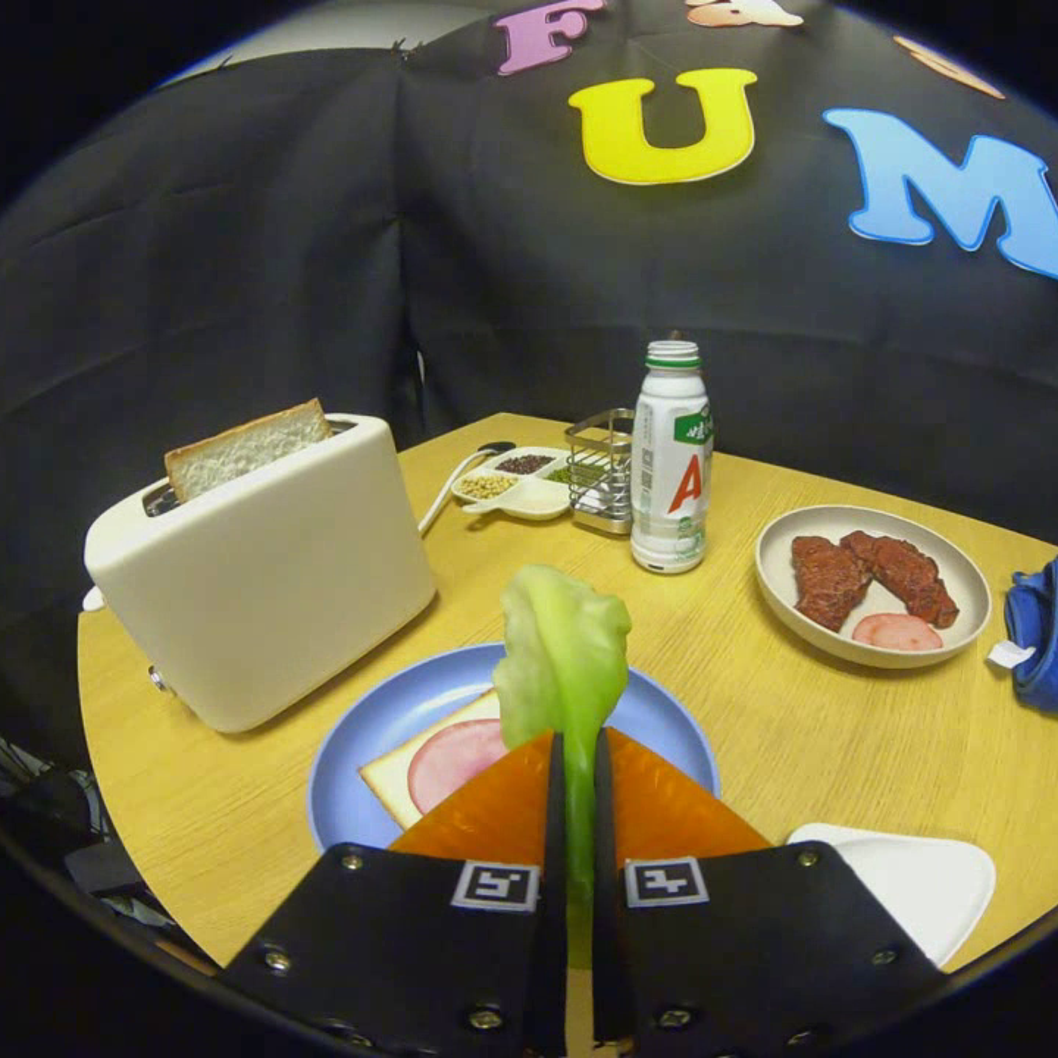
1. I want the one farther from the camera, the wooden table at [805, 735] or the spoon. Use a full sentence.
Between the wooden table and the spoon, the object deeper in the scene is the spoon.
2. Tell me the distance between the wooden table and the blue plate at [394, 709]. Use a full sentence.
The 3D distance between the wooden table and the blue plate comes to 253 millimeters.
3. Can you tell whether the white bottle is broader than 40 millimeters?
yes
4. How much distance separates the camera from the small metal rack? Use a full sentence.
From the viewpoint of this photo, the small metal rack is 454 millimeters away.
5. I'd like to know which is nearer the camera: the blue plate or the white bottle. Use a full sentence.
Between the blue plate and the white bottle, the lens is nearest to the blue plate.
6. How far from the camera would you say the cream toaster is? Tell me briefly.
The depth of the cream toaster is 245 millimeters.
